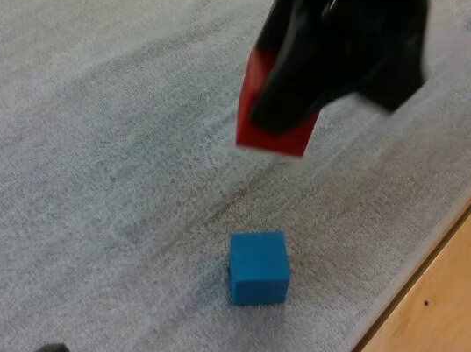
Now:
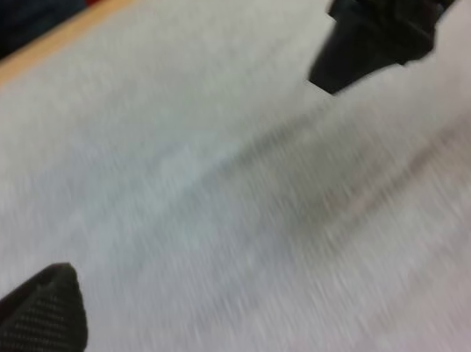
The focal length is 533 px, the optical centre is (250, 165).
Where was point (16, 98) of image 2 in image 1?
out of view
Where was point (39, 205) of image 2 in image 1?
out of view
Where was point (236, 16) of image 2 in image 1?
out of view
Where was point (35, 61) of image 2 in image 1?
out of view
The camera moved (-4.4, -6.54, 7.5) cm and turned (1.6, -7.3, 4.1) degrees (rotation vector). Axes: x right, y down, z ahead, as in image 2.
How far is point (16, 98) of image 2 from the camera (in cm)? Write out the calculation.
In image 1: out of view, so can't triangulate
Estimated depth ≈ 43.3 cm
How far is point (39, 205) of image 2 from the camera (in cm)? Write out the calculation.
In image 1: out of view, so can't triangulate
Estimated depth ≈ 37.0 cm
